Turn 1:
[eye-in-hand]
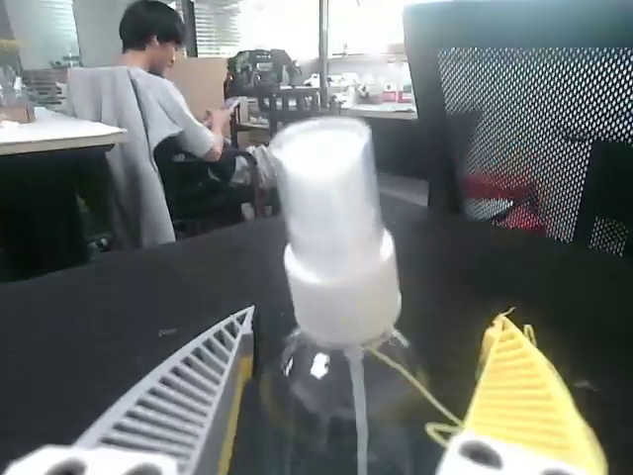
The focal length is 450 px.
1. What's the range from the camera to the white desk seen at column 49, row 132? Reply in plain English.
Estimated at 106.0 cm.
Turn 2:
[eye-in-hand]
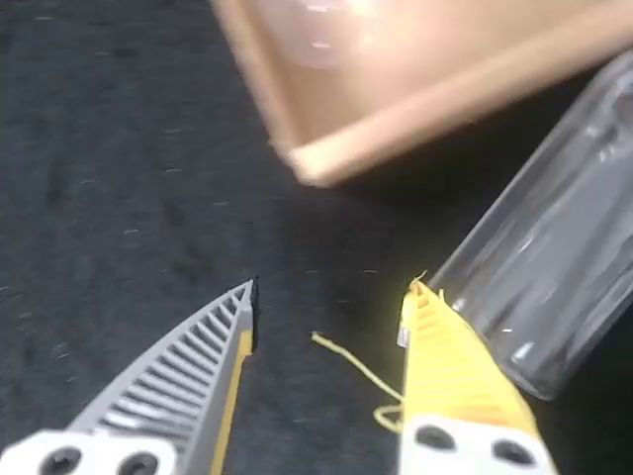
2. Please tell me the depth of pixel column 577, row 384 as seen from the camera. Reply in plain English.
14.1 cm.
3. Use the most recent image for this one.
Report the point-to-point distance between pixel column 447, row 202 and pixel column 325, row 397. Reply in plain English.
It comes to 7.7 cm.
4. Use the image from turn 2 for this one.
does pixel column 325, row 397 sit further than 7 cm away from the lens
Yes.
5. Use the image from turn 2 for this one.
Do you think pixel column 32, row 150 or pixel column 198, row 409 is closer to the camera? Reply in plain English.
Pixel column 198, row 409.
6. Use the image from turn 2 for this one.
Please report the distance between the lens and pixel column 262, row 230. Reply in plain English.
Roughly 15.6 cm.
